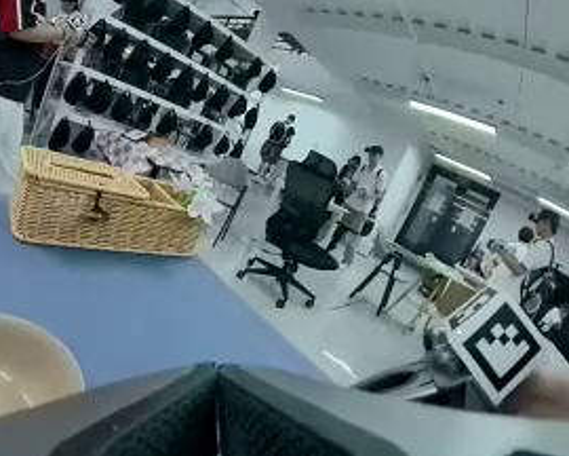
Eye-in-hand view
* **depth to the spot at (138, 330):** 320 millimetres.
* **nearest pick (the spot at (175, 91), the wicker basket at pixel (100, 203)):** The wicker basket at pixel (100, 203).
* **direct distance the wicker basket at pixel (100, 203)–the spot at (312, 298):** 2527 millimetres.
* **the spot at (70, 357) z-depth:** 180 millimetres.
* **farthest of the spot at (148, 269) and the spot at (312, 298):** The spot at (312, 298).
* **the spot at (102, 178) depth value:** 397 millimetres.
